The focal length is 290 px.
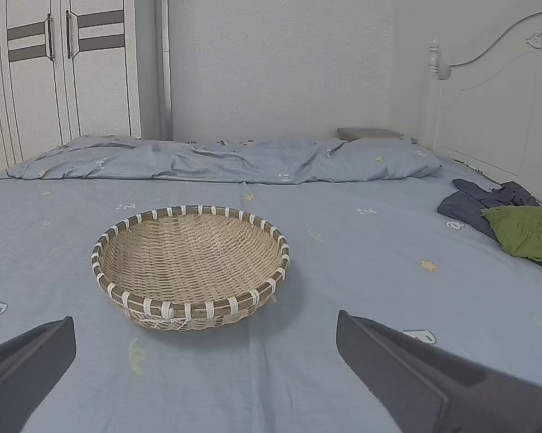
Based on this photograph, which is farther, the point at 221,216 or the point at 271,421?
the point at 221,216

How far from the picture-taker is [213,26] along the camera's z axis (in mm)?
1549

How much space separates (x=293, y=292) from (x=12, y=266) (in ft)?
1.636

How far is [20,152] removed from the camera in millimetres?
1186

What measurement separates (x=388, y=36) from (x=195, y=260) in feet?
6.756

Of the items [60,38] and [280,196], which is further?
[60,38]

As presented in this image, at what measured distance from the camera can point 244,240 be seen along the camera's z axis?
510 millimetres

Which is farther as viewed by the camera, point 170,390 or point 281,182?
point 281,182

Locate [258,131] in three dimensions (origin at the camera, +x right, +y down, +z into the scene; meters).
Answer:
(-0.074, -0.559, 1.882)

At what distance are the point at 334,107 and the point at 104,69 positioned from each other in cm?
146.0

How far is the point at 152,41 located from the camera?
138.4cm

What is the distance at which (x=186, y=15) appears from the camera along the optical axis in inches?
58.38

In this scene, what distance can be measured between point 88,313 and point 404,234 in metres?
0.629

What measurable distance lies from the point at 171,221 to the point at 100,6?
1230 millimetres

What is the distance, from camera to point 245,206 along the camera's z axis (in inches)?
28.45

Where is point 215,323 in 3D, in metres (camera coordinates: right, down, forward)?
(-0.060, 0.125, 0.327)

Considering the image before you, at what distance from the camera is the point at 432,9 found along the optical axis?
1287mm

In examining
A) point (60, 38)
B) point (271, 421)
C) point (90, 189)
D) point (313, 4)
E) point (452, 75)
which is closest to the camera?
point (271, 421)

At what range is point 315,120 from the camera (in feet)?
6.297

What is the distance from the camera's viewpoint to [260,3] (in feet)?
5.050

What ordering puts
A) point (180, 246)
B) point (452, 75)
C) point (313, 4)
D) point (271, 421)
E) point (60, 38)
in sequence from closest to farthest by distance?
1. point (271, 421)
2. point (180, 246)
3. point (60, 38)
4. point (452, 75)
5. point (313, 4)

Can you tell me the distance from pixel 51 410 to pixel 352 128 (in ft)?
6.875

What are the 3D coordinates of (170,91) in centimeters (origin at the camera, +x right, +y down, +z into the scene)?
(-61.9, -79.6, 165.3)
